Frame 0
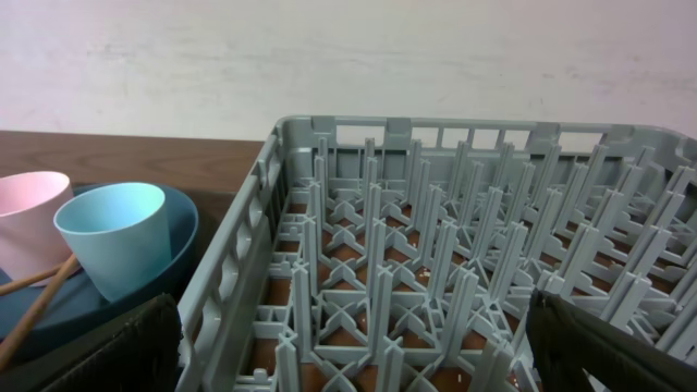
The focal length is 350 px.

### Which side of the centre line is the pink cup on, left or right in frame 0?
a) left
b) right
a

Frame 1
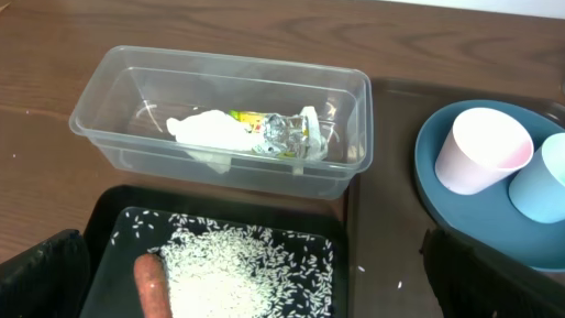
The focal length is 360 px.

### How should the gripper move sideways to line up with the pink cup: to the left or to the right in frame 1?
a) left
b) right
b

